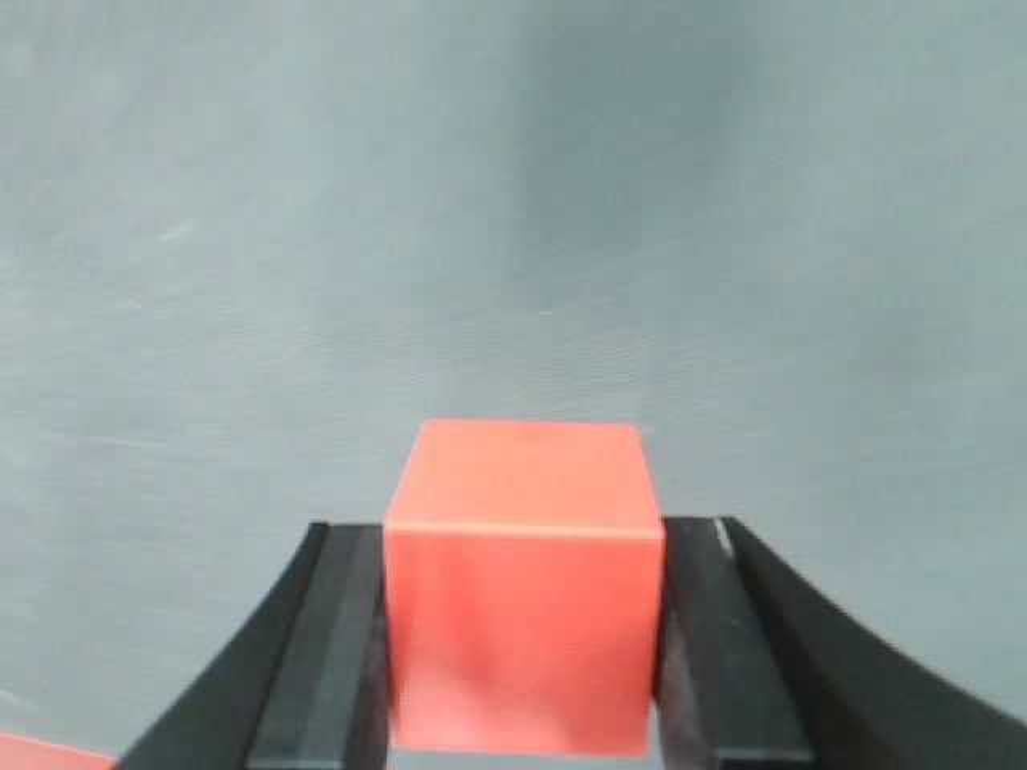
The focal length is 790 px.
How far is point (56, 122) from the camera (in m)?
0.251
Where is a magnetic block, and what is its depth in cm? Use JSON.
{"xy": [525, 525], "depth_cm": 9.9}
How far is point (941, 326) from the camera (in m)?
0.219
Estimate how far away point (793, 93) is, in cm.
21.8
